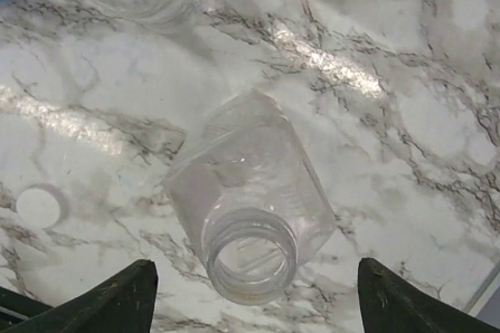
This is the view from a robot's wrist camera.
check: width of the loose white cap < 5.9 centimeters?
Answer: Yes
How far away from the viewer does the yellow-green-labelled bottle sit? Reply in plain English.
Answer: Seen from the camera, the yellow-green-labelled bottle lies at a depth of 18.8 centimeters.
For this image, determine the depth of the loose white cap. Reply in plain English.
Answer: Looking through the camera, the loose white cap is about 39.0 centimeters away.
